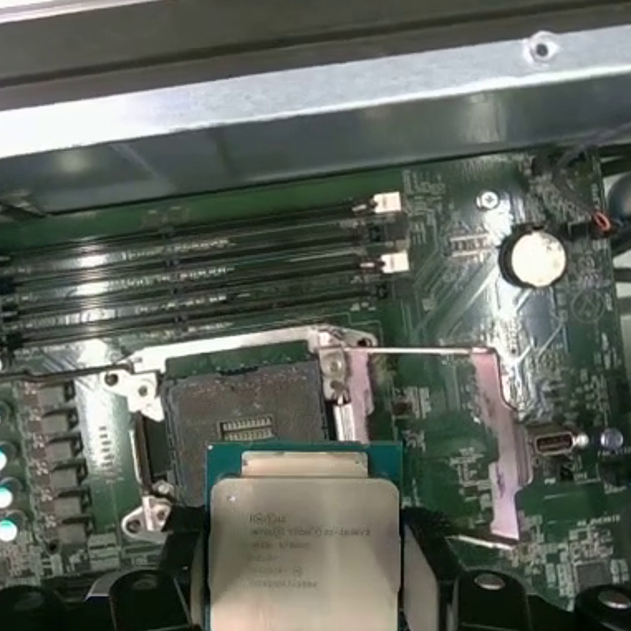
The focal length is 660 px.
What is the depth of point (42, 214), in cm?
24.4
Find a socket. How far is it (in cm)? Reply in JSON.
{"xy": [242, 413], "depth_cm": 24.4}
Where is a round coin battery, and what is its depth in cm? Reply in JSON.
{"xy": [532, 257], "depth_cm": 23.9}
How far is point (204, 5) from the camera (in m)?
0.09
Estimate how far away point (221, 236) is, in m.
0.24
